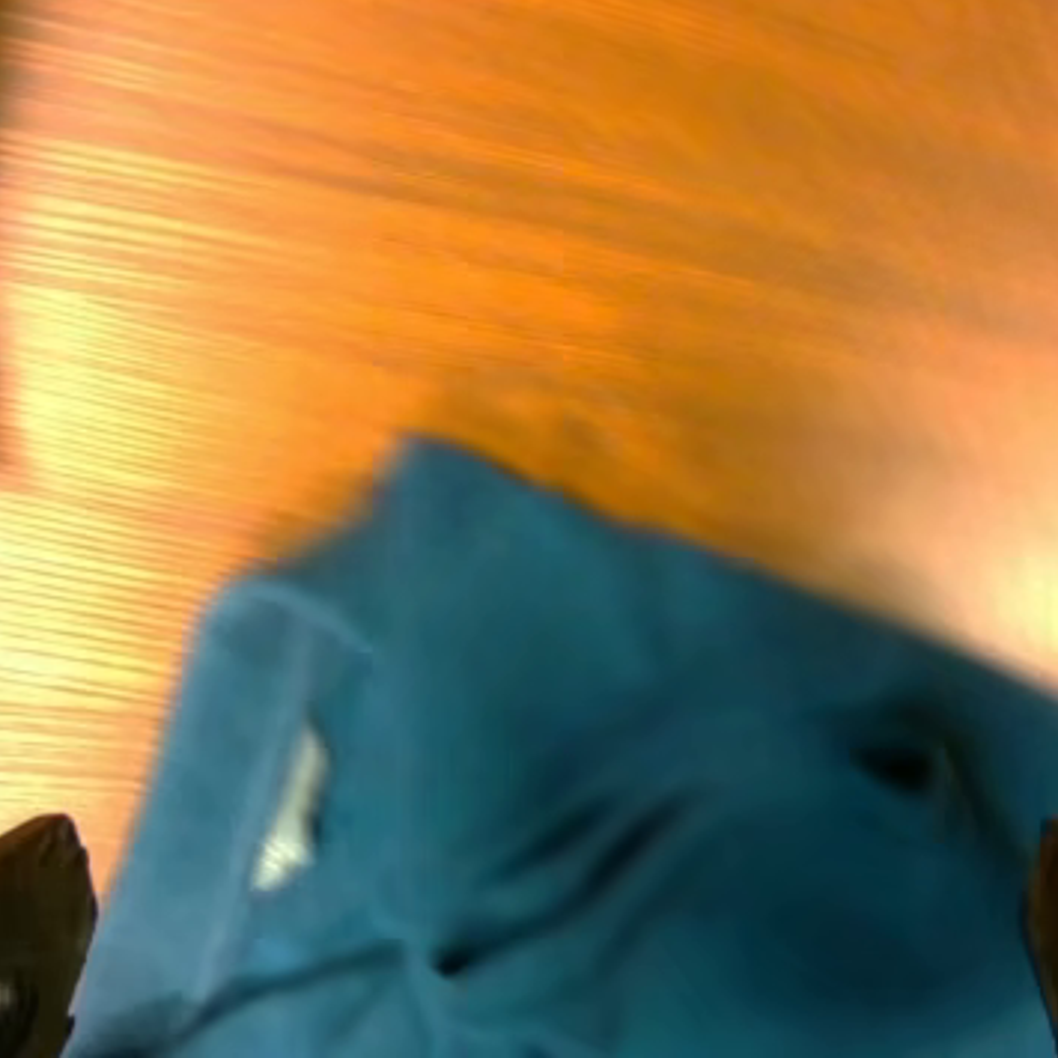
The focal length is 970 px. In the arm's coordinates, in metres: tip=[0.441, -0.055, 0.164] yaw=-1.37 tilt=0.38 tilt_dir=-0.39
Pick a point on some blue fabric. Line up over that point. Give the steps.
Blue fabric: at (692, 794)
Where the gripper would land: (431, 579)
Gap right in the picture ≈ 0.073 m
Gap up in the picture ≈ -0.066 m
Picture right, in the arm's axes = (cos(yaw), sin(yaw)) = (cos(-1.37), sin(-1.37)) = (0.199, -0.980)
Picture up, in the arm's axes = (-sin(yaw), cos(yaw)) = (0.980, 0.199)
Move = gap right · picture right + gap up · picture up = 0.073 · (0.199, -0.980) + (-0.066) · (0.980, 0.199) = (-0.050, -0.085) m
Goal = tip + move = (0.441, -0.055) + (-0.050, -0.085) = (0.391, -0.140) m
Length of the move = √((-0.050)² + (-0.085)²) = 0.099 m
Already lined up (within 0.02 m)? 0.099 ≥ 0.02, so no
